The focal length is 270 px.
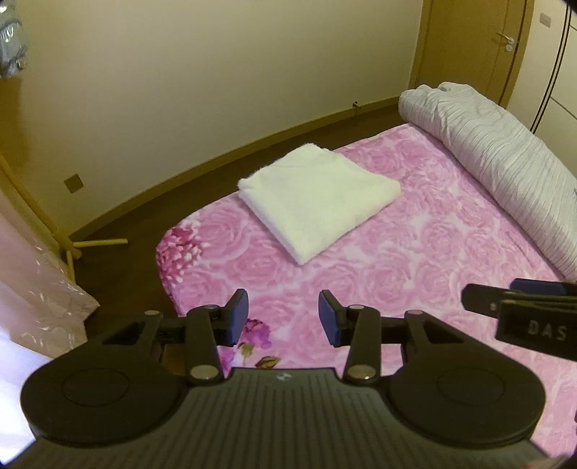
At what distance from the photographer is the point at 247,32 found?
1.026 meters

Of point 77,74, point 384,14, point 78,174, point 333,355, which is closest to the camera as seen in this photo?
point 333,355

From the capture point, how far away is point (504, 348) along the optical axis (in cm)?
40.3

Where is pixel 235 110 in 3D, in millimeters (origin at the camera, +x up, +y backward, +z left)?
(665, -1340, 266)

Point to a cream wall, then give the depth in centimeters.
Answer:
[216,72], 111.4 centimeters

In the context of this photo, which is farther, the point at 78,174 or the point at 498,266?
the point at 78,174

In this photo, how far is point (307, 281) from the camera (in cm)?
52.9

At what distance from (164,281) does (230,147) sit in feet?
3.760

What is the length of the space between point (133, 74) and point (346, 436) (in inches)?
50.92

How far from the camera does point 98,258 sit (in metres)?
1.193

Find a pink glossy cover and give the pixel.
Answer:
(32,295)

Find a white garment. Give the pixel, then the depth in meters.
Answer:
[317,200], 0.587 meters

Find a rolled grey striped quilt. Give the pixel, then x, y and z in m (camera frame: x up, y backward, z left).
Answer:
(505,169), at (0.193, -0.594, -0.663)

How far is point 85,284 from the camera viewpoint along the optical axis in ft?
3.603

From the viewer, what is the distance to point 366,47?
1443 mm

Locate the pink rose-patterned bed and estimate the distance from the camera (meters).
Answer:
(414, 260), 0.541 meters

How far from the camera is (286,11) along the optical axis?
1.023m

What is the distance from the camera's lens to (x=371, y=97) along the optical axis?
1846 millimetres

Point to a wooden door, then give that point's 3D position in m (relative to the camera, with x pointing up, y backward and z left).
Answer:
[479,47], at (1.265, -1.132, -1.327)

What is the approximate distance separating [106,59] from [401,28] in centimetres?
188.7

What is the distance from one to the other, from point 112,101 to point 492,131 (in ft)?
4.946

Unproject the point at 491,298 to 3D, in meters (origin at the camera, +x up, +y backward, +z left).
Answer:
(-0.043, -0.139, -0.139)

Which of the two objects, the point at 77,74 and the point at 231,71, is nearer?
the point at 77,74
